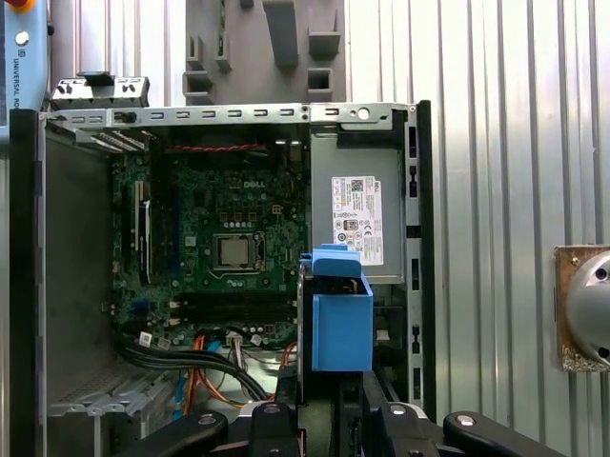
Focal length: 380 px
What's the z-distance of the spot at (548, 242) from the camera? 48.1 cm
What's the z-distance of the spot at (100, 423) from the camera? 33.0 cm
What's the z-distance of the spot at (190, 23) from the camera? 48.6 cm
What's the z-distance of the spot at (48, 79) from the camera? 47.0 cm
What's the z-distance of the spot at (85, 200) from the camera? 41.8 cm
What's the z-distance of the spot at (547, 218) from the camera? 48.2 cm
